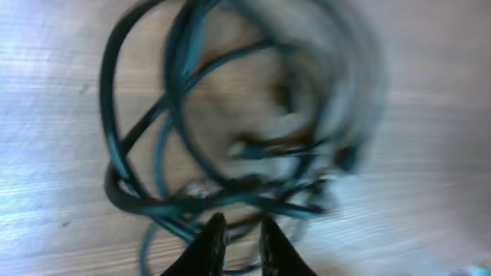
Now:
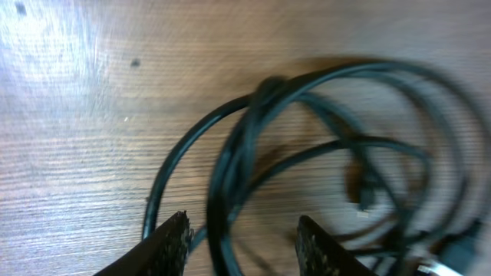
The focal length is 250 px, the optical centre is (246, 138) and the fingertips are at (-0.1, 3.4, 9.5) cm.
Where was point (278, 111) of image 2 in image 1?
[217, 1]
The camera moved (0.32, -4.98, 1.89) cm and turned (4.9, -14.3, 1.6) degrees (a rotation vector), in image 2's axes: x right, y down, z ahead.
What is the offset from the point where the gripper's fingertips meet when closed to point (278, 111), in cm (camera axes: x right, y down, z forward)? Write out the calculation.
Match in image 1: (217, 1)
Lens distortion: small
Without the rotation = (217, 1) rotated by (-4.9, 14.3, -1.6) degrees = (276, 28)
Disparity in y = 28 - 111 = -83 px
Pixels from centre = 28 - 138 = -110 px
Depth = (focal length · move down - pixels from centre · move ahead) / disparity = (250 · (-4.98) - (-110) · 1.89) / (-83) = (-1245 - (-207.9)) / (-83) = -1037.1 / (-83) = 12.5 cm
Right of the camera = (x - centre x) · depth / focal length = (278 - 246) · 12.5 / 250 = 1.6 cm
Down from the camera = (y - centre y) · depth / focal length = (111 - 138) · 12.5 / 250 = -1.4 cm
From the fingertips = (right, down, depth) - fingertips = (1.6, -1.4, 12.5) - (-0.1, 3.4, 9.5) = (1.7, -4.8, 3.0) cm
Would the fingertips close on that exact spot? no
